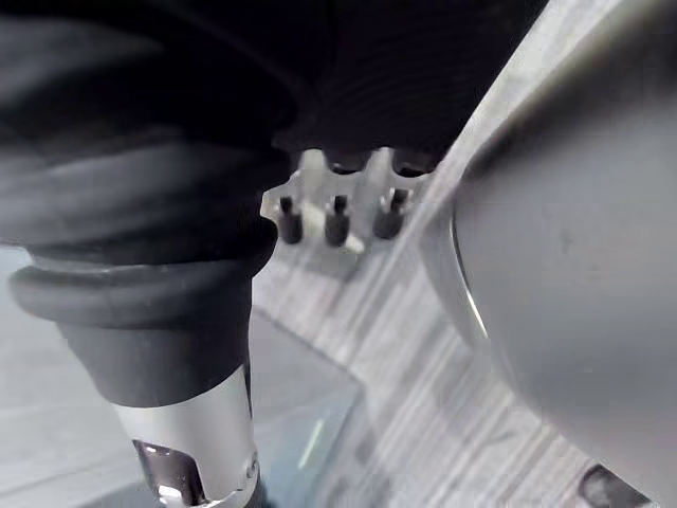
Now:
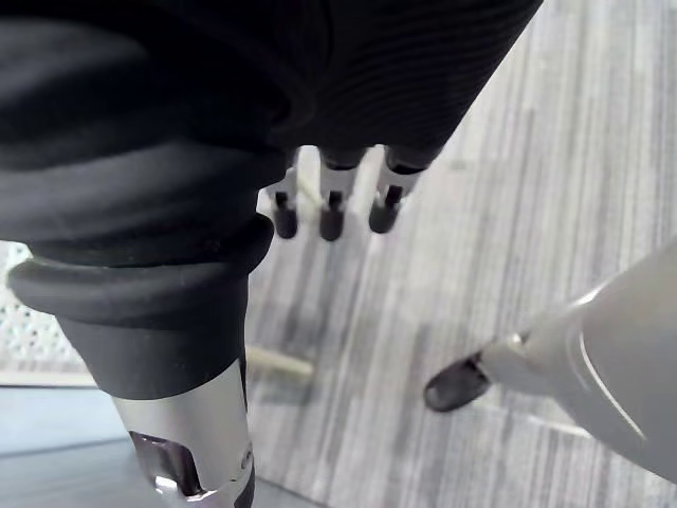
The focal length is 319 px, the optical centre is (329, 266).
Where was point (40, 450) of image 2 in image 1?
hidden
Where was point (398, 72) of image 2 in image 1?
on the gripper
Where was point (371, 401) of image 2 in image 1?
[422, 282]
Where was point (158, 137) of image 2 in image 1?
on the gripper
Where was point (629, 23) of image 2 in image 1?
out of view
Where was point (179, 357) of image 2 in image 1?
on the gripper
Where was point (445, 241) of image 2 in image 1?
hidden
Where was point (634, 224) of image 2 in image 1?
out of view
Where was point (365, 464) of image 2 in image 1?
[400, 334]
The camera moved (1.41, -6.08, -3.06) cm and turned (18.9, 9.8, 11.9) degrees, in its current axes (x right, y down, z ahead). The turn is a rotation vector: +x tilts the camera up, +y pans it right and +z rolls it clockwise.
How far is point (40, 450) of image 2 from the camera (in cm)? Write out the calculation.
Match in image 1: hidden, so can't triangulate
Estimated depth: about 57.1 cm
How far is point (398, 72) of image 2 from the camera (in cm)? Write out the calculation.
Match in image 1: it moves with the camera, so can't triangulate
Estimated depth: about 6.5 cm
